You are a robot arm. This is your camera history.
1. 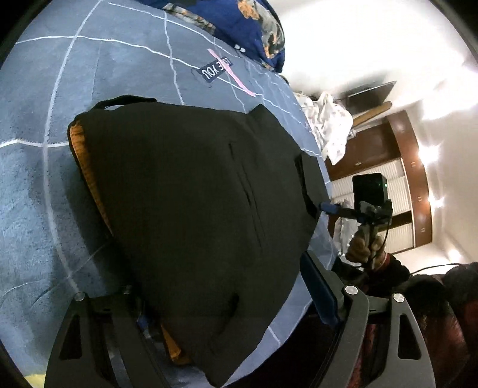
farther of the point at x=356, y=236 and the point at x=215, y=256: the point at x=356, y=236
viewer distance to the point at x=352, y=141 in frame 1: 374.8 centimeters
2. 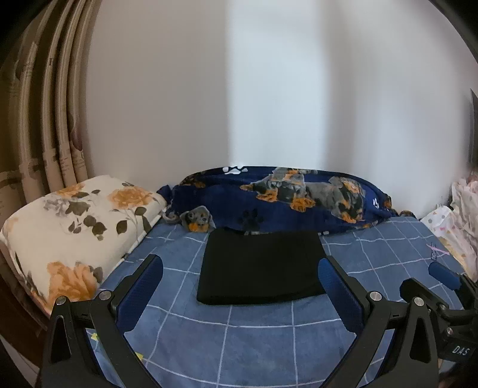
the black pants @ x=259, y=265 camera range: 40.1 centimeters
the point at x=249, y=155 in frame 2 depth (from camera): 66.6 centimeters
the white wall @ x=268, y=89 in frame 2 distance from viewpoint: 55.8 centimeters
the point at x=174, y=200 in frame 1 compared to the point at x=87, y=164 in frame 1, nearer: the point at x=87, y=164 in frame 1
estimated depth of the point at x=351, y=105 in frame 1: 143.9 centimeters
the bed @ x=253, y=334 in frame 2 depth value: 27.4 centimeters
